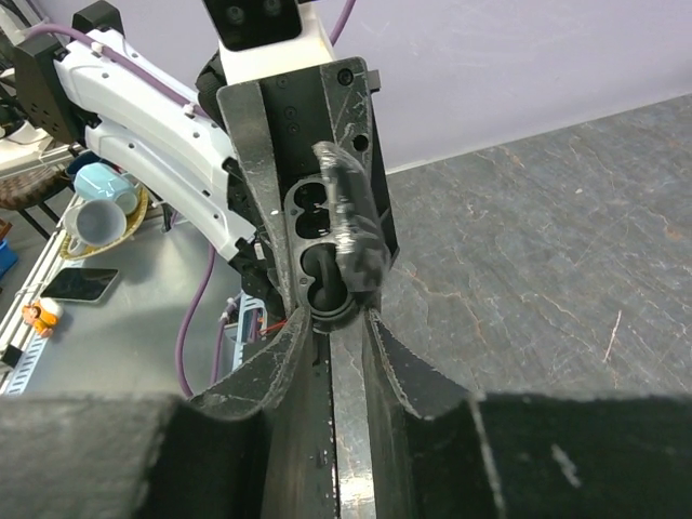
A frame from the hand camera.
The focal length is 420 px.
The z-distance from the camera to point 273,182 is 19.2 cm.
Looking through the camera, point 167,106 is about 36.3 cm away.
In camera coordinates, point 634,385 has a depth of 40.9 cm.
